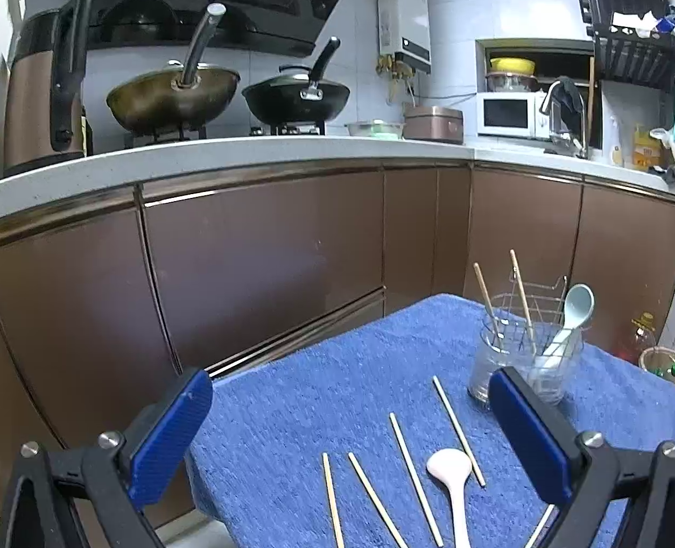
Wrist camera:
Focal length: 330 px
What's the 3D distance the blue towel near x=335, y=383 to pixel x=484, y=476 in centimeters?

24.4 centimetres

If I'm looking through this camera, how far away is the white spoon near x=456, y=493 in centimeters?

25.4 centimetres

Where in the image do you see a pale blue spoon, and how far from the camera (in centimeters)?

x=569, y=324, 34.0 centimetres

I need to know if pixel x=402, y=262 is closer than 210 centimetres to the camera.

yes

